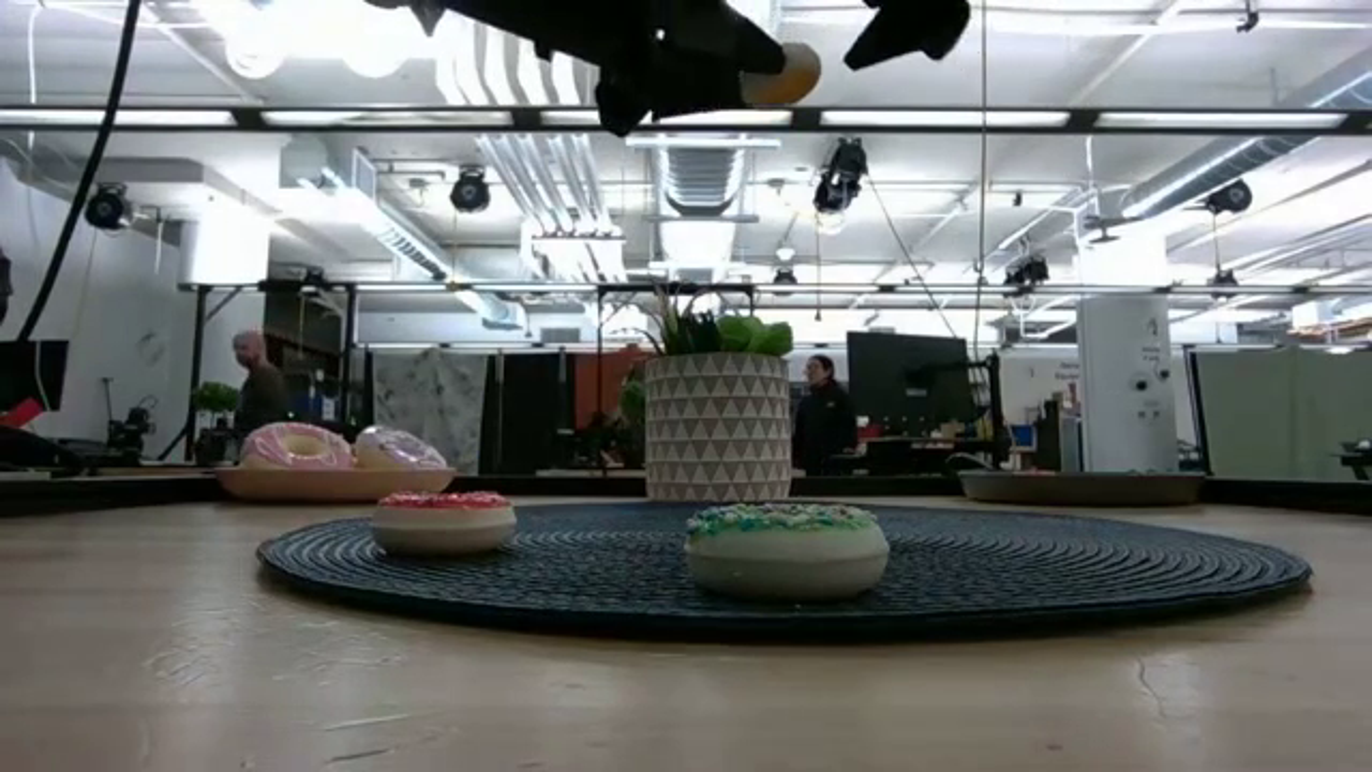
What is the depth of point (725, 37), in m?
0.39
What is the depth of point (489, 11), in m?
0.41
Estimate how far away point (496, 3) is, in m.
0.40
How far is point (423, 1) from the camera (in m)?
0.39
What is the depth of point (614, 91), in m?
0.47
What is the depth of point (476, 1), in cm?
40.1
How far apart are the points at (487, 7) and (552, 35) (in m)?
0.04
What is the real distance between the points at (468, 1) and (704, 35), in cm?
13.9
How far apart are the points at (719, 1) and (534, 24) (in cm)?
10.7
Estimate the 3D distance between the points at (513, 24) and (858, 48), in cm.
22.2
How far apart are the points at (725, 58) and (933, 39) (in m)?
0.17
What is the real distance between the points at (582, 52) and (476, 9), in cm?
6.4
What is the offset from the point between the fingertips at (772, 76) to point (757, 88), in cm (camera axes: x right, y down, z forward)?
-0.7, 0.0, 1.7
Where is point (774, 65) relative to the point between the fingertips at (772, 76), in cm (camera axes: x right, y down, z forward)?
-0.2, 0.4, -2.4
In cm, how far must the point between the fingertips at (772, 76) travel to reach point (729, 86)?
3.0
